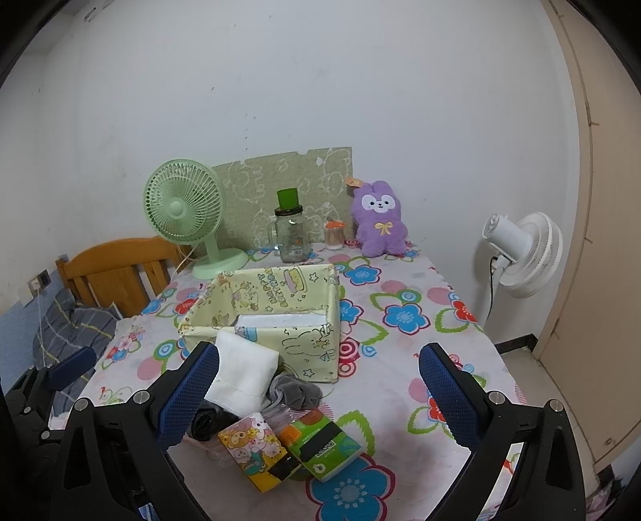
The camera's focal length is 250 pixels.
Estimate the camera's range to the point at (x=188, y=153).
628 millimetres

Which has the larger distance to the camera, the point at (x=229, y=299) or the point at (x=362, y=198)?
the point at (x=362, y=198)

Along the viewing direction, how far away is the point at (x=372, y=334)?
369 millimetres

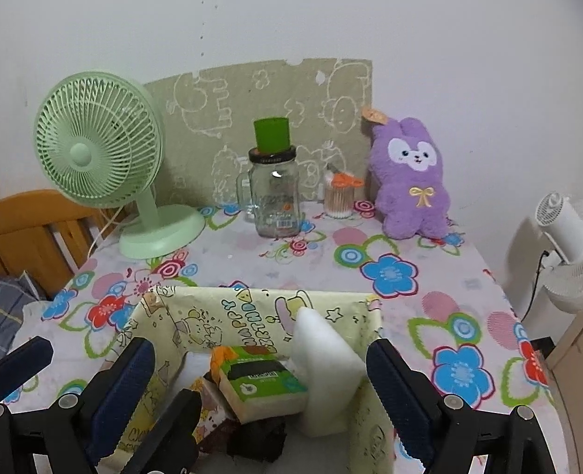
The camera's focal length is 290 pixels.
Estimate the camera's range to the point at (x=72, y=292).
370 millimetres

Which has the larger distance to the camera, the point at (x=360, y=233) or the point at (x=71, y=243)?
the point at (x=71, y=243)

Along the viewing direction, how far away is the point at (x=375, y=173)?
475 millimetres

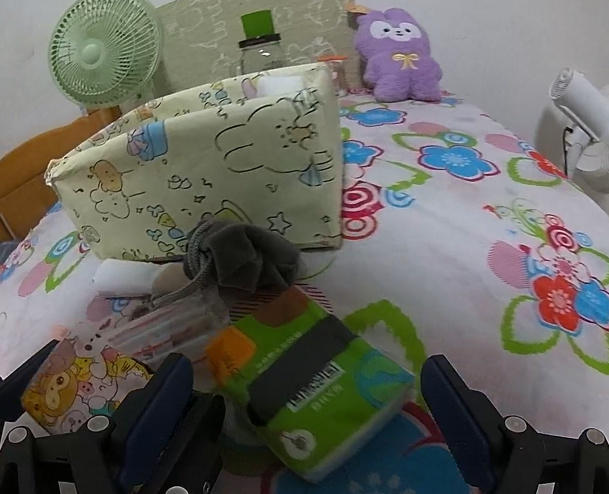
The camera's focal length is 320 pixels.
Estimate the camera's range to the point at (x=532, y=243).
171 millimetres

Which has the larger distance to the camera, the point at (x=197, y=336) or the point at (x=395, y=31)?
the point at (x=395, y=31)

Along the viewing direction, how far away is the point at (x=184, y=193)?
175 millimetres

